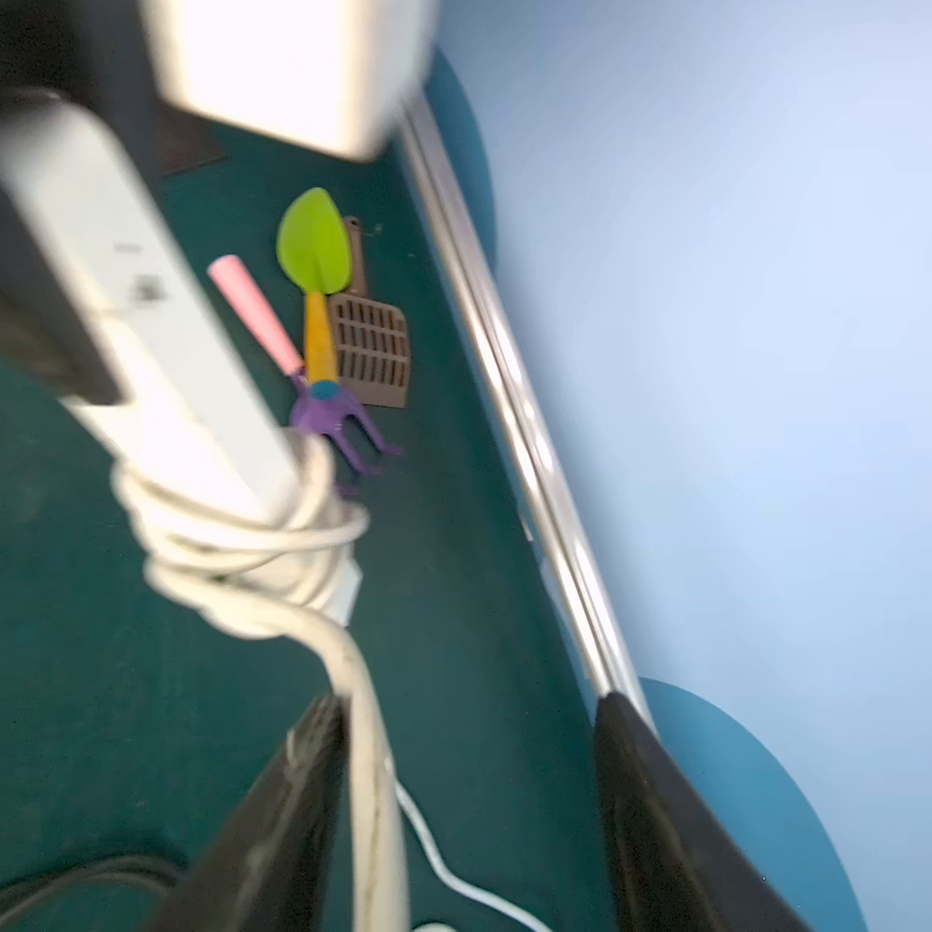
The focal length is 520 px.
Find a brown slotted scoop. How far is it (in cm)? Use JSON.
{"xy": [370, 332], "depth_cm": 50.2}
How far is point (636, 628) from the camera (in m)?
0.504
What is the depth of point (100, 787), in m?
0.302
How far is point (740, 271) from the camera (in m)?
0.393
